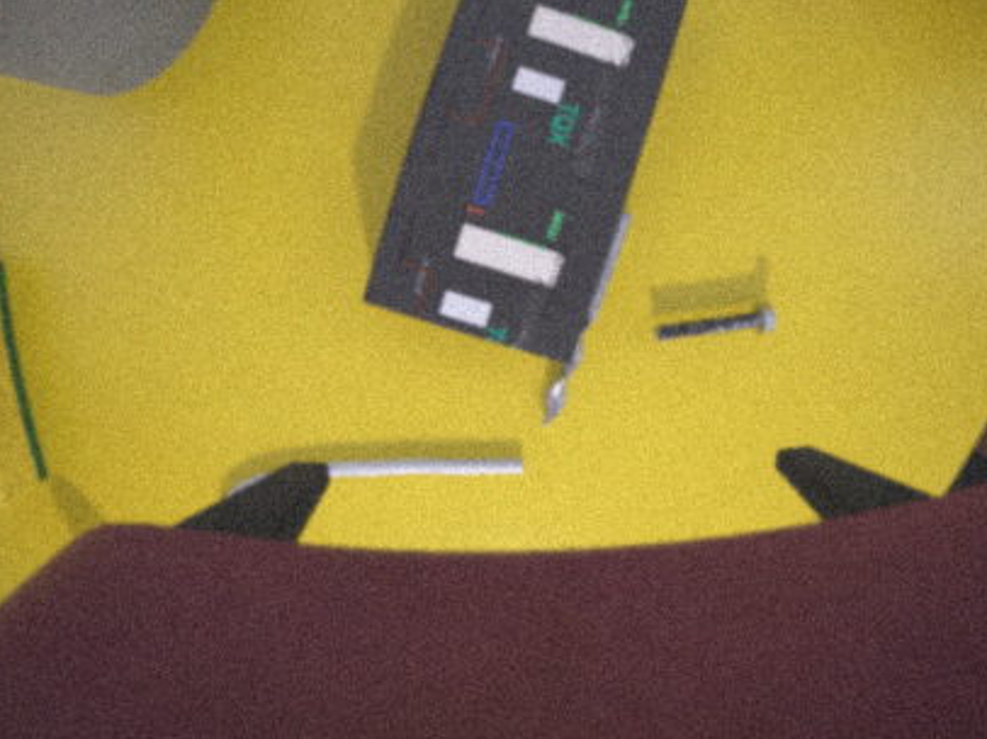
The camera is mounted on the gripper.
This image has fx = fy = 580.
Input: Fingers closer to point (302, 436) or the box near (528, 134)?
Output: The box near (528, 134) is nearer.
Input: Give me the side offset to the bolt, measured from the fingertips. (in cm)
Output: 5.7 centimetres right to line up with the bolt.
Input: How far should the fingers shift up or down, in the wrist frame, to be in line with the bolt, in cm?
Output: Nudge it 1.4 centimetres up.
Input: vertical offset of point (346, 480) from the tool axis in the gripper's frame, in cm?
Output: 4.5 centimetres down relative to the gripper axis.
